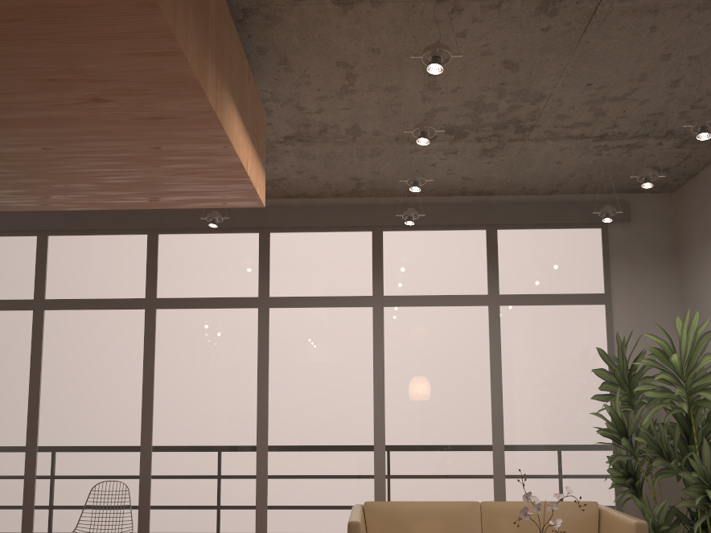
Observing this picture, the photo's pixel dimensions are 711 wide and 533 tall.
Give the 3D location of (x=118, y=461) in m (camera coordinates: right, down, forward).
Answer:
(-2.07, 1.70, 6.06)

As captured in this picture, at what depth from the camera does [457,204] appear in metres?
6.47

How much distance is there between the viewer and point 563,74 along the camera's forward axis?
427cm

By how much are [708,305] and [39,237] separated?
19.0 ft

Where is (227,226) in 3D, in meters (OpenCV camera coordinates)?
(-1.16, -0.36, 6.44)

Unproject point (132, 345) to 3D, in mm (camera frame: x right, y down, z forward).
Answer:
(-1991, 703, 6280)

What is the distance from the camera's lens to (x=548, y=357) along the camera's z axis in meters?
6.15

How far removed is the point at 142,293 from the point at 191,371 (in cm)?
84

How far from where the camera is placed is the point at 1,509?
6.00 meters

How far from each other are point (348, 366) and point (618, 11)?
3579 mm

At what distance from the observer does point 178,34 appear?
238 cm

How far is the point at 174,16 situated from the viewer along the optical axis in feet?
7.70

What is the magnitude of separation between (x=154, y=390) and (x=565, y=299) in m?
3.71

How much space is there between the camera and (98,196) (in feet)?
12.9

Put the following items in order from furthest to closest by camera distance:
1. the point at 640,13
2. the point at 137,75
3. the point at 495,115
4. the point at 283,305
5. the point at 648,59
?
1. the point at 283,305
2. the point at 495,115
3. the point at 648,59
4. the point at 640,13
5. the point at 137,75

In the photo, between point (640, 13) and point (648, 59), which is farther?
point (648, 59)

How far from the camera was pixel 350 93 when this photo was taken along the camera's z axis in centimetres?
450

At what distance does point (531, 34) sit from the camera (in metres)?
3.85

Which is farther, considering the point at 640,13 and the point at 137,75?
the point at 640,13

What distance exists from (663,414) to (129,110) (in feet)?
16.7

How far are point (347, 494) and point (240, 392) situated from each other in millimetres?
1285

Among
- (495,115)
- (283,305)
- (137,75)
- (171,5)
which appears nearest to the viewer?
(171,5)
